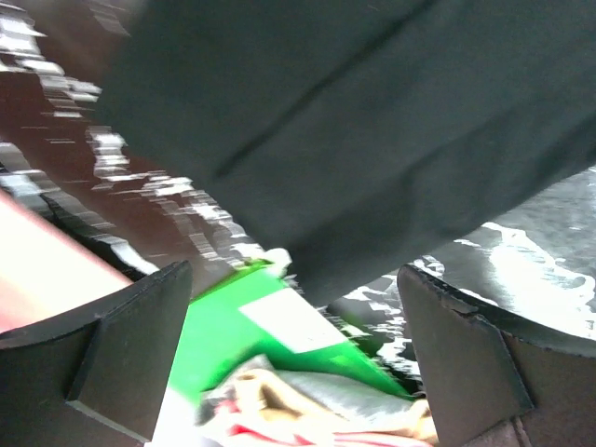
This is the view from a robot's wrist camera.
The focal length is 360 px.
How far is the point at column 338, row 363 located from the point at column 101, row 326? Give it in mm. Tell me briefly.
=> They're about 261 millimeters apart.
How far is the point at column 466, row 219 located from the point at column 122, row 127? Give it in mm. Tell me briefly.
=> They're about 221 millimeters apart.
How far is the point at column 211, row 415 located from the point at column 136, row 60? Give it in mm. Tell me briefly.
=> They're about 326 millimeters apart.
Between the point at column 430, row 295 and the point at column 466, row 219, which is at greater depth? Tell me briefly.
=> The point at column 466, row 219 is deeper.
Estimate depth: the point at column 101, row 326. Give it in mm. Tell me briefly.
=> Maybe 83 millimeters.
